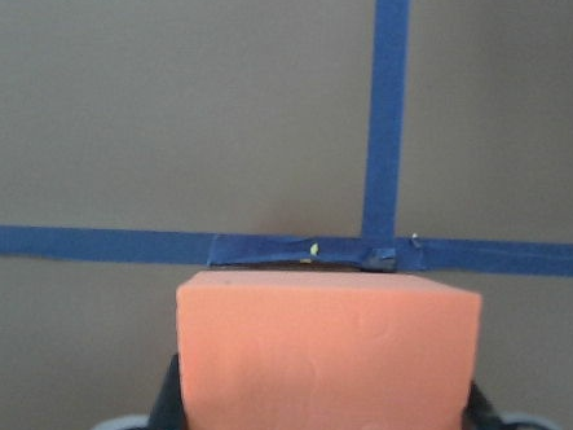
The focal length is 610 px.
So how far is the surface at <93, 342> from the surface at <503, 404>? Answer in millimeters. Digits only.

126

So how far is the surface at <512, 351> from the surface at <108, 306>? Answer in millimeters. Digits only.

123

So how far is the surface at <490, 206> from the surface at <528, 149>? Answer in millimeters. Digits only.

21

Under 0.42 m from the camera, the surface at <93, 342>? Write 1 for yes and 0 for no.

1

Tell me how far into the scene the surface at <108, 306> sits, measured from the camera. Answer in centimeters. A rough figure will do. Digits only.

18

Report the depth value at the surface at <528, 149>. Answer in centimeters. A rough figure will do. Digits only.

19

